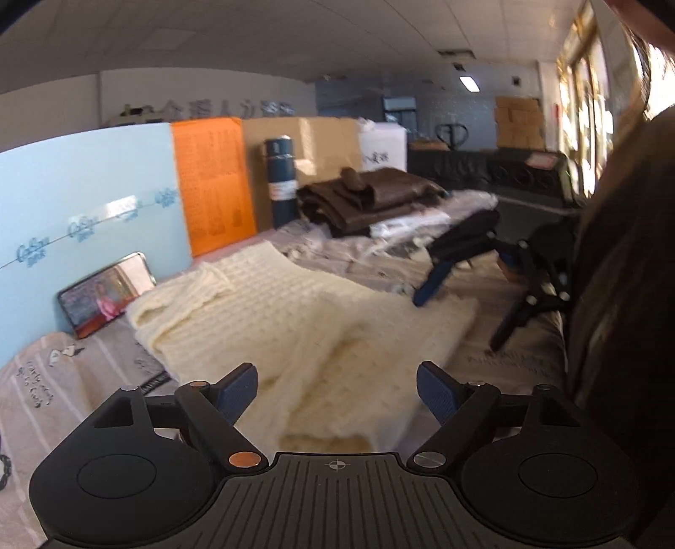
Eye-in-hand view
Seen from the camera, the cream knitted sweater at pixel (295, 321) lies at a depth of 0.29 meters.
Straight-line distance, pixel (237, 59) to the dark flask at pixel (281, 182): 4.32 meters.
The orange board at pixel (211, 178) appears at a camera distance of 0.58 meters.
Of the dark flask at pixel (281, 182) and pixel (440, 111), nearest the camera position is the dark flask at pixel (281, 182).
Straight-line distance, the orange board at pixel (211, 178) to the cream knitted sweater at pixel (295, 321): 0.45 meters.
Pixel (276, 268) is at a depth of 0.42 meters.
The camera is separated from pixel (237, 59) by 3.41 meters.
